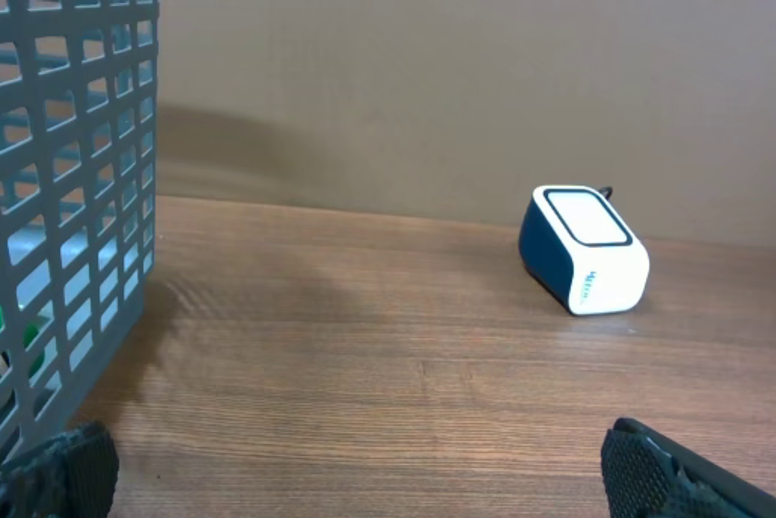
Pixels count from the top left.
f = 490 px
from the camera's view, the white barcode scanner is, relative to the basket @ (x=44, y=197), on the right.
depth from camera, the basket @ (x=44, y=197) vs the white barcode scanner: closer
